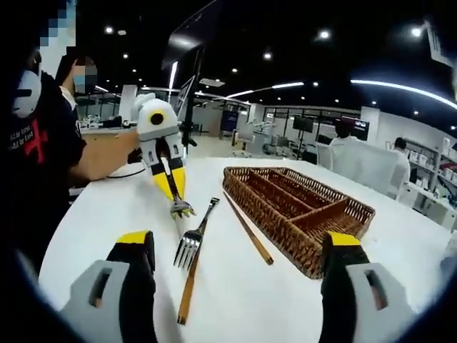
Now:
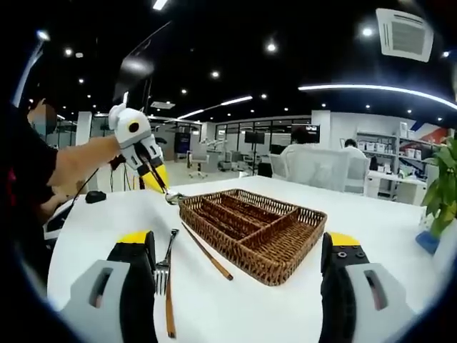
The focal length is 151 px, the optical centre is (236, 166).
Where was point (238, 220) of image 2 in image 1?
[287, 199]
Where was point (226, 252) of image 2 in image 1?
[270, 231]
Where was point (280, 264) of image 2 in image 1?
hidden
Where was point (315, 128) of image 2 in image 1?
[364, 124]
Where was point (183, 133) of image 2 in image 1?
[231, 112]
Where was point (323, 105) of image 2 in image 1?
[374, 102]
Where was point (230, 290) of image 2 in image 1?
[268, 275]
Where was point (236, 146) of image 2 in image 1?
[283, 131]
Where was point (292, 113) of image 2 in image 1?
[342, 106]
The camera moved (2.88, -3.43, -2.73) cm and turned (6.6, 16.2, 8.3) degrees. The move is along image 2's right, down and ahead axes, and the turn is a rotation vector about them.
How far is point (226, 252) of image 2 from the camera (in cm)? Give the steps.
In image 1: (270, 231)
Lens distortion: too large to triangulate
Depth by eye ≈ 25.2 cm
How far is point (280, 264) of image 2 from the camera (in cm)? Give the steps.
In image 1: hidden, so can't triangulate
Depth by eye ≈ 17.4 cm
